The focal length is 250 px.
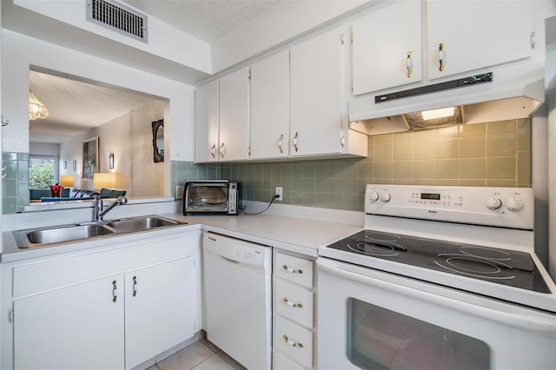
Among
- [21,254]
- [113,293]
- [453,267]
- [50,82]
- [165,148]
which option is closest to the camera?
[453,267]

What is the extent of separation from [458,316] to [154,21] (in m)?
2.40

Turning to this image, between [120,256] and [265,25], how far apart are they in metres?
1.76

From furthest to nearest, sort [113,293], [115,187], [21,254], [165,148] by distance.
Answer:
[115,187] > [165,148] > [113,293] > [21,254]

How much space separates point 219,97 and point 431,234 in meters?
1.86

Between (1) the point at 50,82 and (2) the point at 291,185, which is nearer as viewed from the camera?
(2) the point at 291,185

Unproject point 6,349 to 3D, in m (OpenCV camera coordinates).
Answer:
(-1.20, 0.73, 1.08)

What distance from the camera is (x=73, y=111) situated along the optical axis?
4.53m

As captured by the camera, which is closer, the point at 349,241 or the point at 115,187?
the point at 349,241

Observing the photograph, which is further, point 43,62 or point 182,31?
point 182,31

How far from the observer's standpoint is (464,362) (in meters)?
0.79

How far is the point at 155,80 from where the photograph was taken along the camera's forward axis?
2.16 meters

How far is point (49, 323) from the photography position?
1.19 metres

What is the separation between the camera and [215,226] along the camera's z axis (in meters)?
1.65

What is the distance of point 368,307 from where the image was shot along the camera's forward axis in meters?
1.00

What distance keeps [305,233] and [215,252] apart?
62 centimetres

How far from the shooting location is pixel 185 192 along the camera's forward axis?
2.13 m

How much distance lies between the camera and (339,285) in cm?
103

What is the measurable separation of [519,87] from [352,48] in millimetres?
772

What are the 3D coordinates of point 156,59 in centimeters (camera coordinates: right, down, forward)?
(-92, -96, 187)

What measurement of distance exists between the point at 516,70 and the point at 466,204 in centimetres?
58

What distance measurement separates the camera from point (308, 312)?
116 cm

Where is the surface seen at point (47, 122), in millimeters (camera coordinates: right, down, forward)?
(-5047, -1378, 5371)
